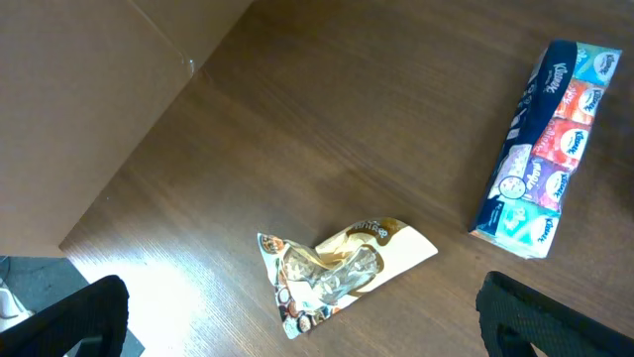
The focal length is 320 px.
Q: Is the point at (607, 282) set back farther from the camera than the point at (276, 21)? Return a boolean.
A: False
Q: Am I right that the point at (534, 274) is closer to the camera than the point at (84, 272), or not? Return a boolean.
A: True
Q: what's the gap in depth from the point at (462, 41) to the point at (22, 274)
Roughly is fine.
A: About 110 cm
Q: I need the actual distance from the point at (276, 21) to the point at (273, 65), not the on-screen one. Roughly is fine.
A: About 10 cm
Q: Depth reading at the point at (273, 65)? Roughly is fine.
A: About 55 cm
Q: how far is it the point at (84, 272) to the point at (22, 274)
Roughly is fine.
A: About 156 cm
